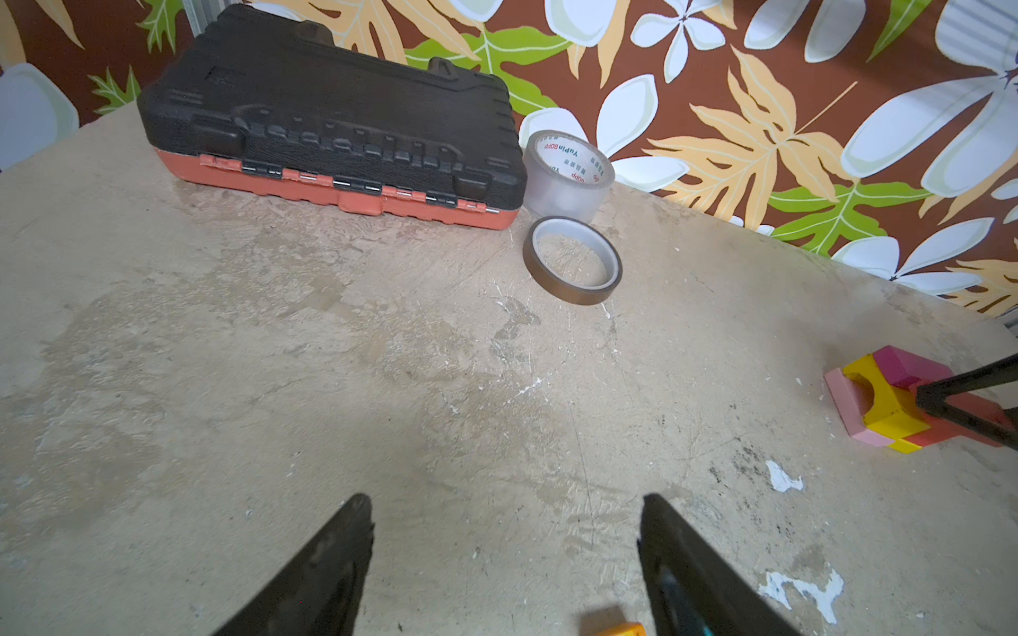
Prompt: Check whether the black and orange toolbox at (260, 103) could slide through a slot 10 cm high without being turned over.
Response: Yes.

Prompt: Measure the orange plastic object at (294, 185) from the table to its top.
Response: Around 2.6 cm.

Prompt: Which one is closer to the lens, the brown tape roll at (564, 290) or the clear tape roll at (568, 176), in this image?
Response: The brown tape roll.

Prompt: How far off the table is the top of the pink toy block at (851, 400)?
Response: Around 2.0 cm.

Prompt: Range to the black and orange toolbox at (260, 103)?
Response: Around 25.0 cm.

